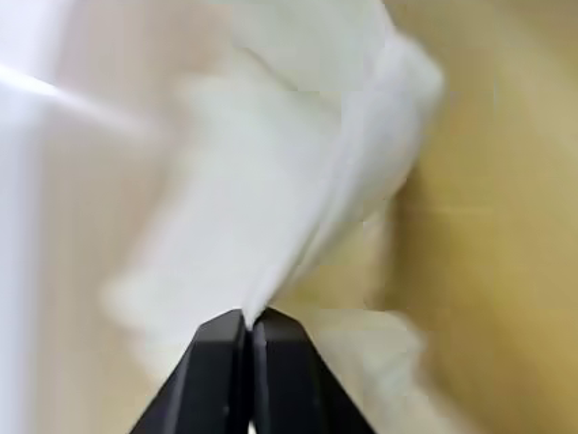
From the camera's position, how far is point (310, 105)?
24.4cm

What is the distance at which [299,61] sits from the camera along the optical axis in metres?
0.251

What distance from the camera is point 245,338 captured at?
7.9cm

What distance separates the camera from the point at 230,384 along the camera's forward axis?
0.064 m

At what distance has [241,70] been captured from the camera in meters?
0.290

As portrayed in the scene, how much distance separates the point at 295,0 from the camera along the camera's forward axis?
9.99 inches

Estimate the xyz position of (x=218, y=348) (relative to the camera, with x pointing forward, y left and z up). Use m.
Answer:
(0.070, 0.013, -0.024)

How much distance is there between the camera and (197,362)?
0.067m

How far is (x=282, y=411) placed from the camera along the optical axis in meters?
0.059

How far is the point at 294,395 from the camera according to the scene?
2.44 inches
